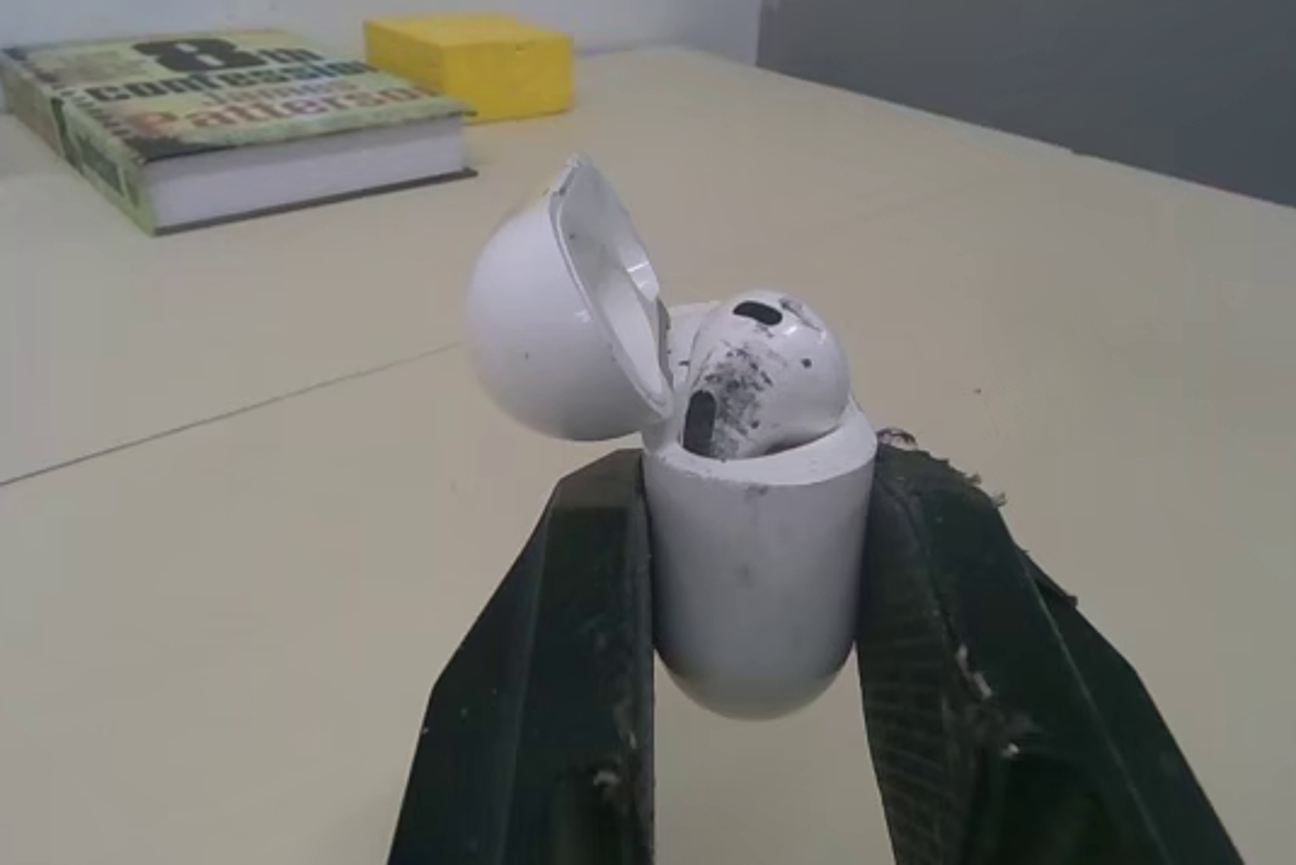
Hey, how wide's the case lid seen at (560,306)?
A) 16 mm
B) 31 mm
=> A)
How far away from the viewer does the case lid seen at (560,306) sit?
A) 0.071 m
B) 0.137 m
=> A)
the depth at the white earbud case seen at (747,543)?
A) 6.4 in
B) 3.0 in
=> B)
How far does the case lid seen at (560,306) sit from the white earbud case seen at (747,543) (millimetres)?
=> 24 mm
